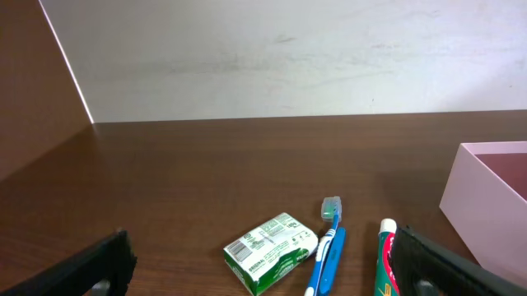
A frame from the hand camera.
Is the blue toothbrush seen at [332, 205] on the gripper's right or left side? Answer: right
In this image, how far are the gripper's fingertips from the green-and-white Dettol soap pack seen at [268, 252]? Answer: 0.175 m
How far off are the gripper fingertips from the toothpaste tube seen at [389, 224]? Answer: 0.245 m
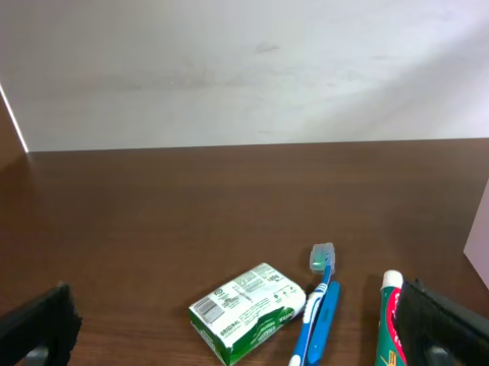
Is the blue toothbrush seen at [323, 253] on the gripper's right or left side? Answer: right
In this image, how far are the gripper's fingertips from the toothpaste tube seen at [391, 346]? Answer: 0.201 m
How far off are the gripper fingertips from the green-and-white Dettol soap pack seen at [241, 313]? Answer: 0.174 m
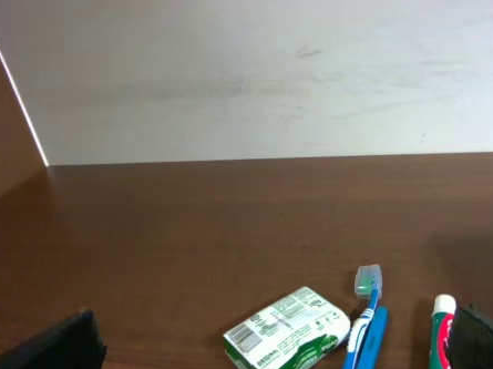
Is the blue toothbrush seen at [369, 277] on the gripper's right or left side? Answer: right
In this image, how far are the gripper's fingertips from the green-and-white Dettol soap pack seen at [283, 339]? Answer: 0.175 m
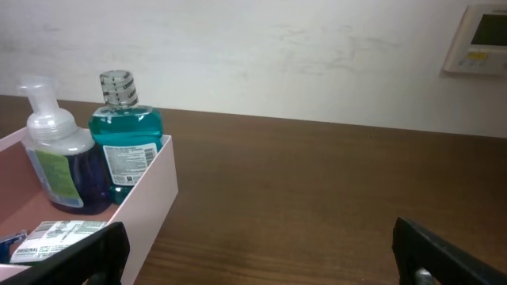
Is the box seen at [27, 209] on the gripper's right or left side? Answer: left
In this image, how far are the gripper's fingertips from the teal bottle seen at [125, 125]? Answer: 0.236 m
